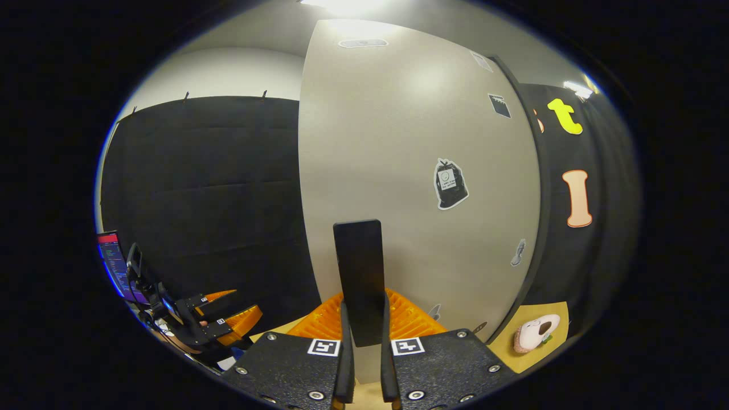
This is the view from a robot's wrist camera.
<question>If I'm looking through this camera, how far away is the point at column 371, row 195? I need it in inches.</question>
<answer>5.8 in</answer>
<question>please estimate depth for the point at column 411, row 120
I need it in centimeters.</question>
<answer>13.6 cm</answer>
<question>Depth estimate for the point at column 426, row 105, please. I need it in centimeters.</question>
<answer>13.1 cm</answer>
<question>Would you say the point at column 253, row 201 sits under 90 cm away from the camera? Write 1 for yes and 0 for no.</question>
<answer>1</answer>
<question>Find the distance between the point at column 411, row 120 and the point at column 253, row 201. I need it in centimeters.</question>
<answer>69.3 cm</answer>
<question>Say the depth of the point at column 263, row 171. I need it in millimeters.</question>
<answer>651 mm</answer>
